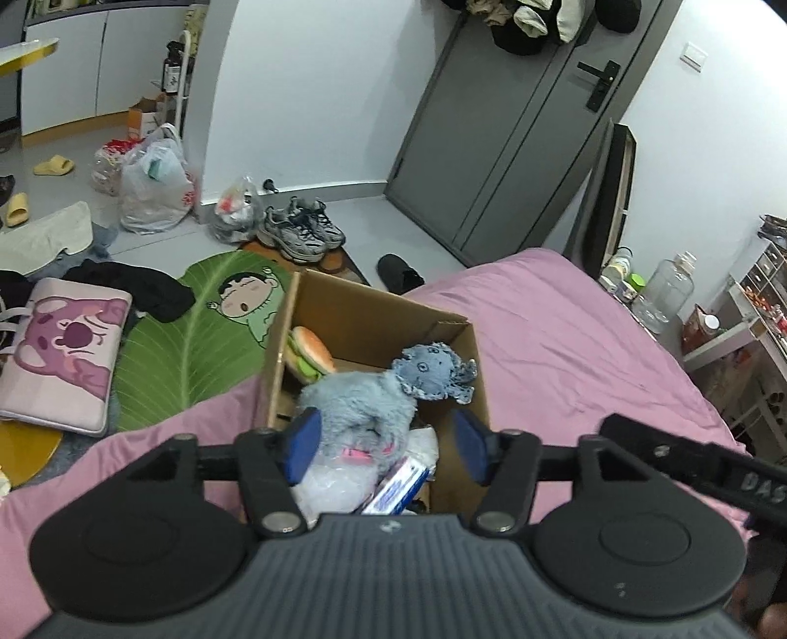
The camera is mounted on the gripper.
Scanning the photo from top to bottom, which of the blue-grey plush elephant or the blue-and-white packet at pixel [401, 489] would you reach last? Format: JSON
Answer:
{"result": "the blue-and-white packet"}
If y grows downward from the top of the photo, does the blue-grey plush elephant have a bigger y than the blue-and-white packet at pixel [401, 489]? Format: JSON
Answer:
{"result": "no"}
